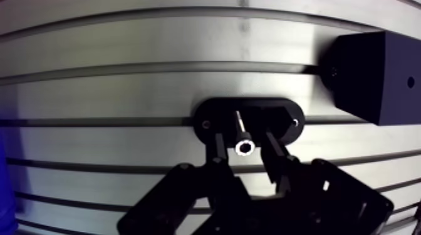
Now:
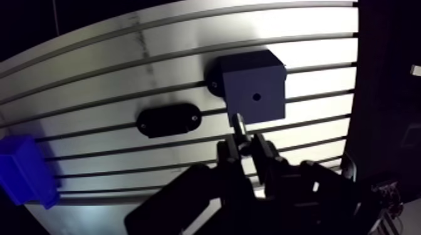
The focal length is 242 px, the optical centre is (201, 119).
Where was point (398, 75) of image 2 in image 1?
hidden
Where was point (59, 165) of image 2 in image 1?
[28, 177]
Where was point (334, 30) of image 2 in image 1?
out of view
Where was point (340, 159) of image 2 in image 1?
[416, 207]
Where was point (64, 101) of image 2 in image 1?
[70, 56]
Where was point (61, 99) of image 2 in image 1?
[66, 51]
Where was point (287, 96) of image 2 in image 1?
hidden
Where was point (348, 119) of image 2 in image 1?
out of view
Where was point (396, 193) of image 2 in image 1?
out of view
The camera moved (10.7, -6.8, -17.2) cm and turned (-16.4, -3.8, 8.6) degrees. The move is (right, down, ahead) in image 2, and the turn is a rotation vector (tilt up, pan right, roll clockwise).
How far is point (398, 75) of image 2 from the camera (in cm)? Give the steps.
Same point in image 1: hidden, so can't triangulate
Depth by eye ~ 132.7 cm
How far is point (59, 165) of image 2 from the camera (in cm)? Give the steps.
Same point in image 1: (28, 177)
Lens distortion: too large to triangulate
Depth by eye ~ 43.8 cm
